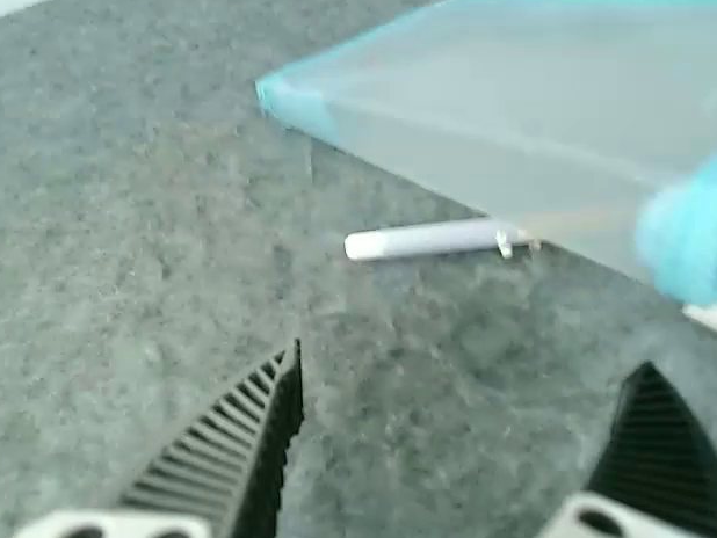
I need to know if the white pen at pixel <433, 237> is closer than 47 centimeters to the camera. Yes
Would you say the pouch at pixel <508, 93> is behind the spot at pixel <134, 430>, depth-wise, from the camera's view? Yes
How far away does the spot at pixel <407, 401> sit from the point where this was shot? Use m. 0.185 meters
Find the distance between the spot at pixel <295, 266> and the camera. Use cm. 21.1 centimeters
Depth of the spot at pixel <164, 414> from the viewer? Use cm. 19.6 centimeters
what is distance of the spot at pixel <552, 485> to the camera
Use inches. 6.6 inches
